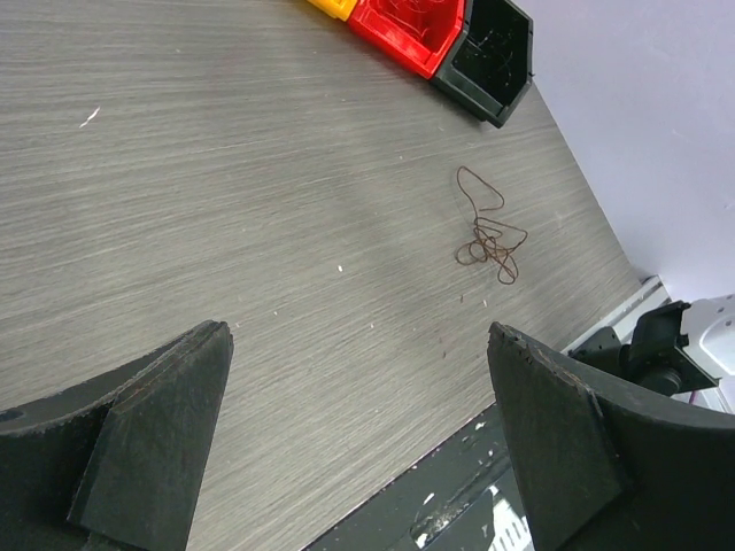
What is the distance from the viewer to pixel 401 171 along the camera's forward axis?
515 mm

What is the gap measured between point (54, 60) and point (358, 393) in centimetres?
36.8

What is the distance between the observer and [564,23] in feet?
2.402

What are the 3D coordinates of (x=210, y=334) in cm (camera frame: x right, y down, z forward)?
(-4.6, 1.6, 13.0)

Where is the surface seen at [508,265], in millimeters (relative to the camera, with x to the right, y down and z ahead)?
(174, -15, 561)

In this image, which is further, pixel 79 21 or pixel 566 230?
pixel 566 230

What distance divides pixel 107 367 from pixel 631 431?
0.323 m

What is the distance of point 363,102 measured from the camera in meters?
0.521

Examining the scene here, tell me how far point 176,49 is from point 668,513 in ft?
1.582

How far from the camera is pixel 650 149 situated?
696mm

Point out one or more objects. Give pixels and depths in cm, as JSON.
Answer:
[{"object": "bare counter", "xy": [231, 172], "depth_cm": 40.3}, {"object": "black bin", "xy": [496, 52], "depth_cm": 66.2}]

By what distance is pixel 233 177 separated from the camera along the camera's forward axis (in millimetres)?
402

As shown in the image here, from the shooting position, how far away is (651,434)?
66mm

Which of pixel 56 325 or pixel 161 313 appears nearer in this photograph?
pixel 56 325

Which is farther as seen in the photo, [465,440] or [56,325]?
[465,440]

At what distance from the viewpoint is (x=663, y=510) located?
0.065m

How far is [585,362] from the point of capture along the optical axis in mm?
539

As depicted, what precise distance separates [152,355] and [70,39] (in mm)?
386
